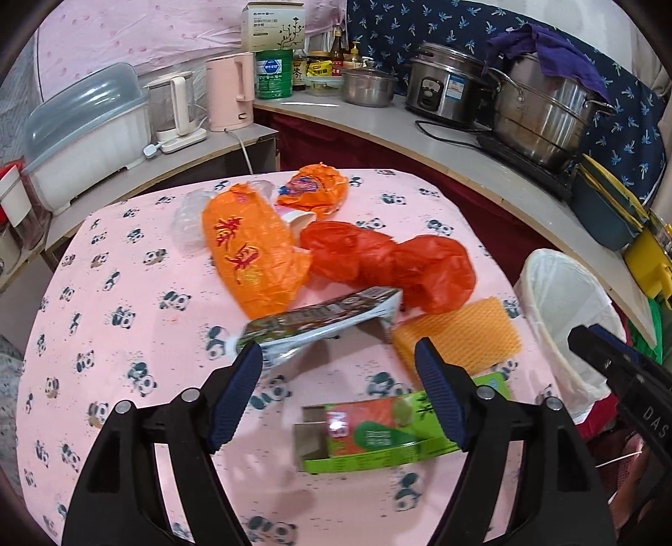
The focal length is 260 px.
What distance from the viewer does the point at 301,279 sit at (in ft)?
0.691

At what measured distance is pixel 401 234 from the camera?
317mm

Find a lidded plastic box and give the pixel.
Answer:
(87,125)

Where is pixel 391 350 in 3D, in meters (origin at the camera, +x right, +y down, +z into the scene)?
(0.048, 0.068, 0.215)

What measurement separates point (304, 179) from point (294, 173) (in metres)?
0.066

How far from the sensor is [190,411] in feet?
0.203

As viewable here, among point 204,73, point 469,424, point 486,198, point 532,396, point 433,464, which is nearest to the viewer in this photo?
point 469,424

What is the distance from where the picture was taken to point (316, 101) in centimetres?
69.0

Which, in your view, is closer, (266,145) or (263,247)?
(263,247)

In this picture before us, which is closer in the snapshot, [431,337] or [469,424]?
[469,424]

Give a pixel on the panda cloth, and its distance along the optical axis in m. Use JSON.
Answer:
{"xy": [125, 336], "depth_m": 0.194}

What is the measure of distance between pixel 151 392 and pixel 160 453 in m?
0.055

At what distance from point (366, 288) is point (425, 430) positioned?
0.409 feet

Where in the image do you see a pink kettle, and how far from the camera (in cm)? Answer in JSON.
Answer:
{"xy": [229, 92], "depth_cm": 55.8}

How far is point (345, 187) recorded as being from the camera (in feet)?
1.120

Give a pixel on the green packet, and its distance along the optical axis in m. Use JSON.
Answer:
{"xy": [378, 437], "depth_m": 0.148}

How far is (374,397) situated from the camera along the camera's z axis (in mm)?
187

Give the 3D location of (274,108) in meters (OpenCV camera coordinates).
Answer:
(-0.187, -0.489, 0.642)

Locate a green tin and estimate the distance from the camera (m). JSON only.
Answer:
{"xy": [274, 80], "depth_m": 0.653}

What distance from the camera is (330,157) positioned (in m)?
0.669

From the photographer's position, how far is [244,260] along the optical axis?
21.1cm

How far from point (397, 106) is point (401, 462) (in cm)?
95.0

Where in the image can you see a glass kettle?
[174,109]
